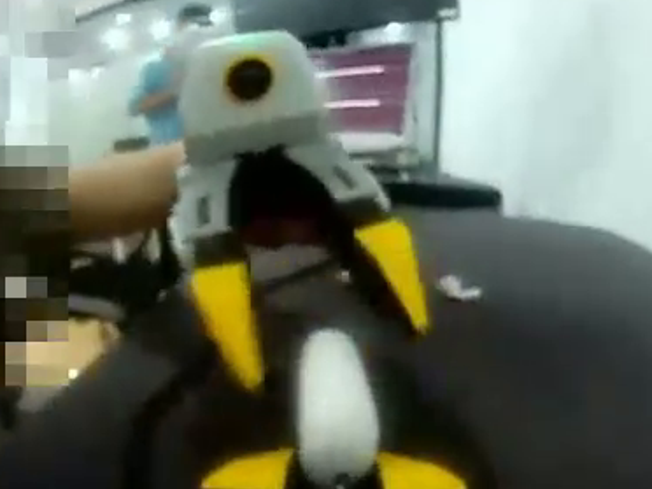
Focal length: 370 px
Question: Less than 50 centimetres between the lens and the small white earphone at 458,286?
(A) Yes
(B) No
Answer: A

Question: Which has more distance from the camera: the white oval case at 335,396 or the point at 183,421?
(A) the white oval case at 335,396
(B) the point at 183,421
Answer: B

Question: What's the distance to the point at 325,375 from the camera position?
(A) 7.5 centimetres
(B) 10.5 centimetres
Answer: B

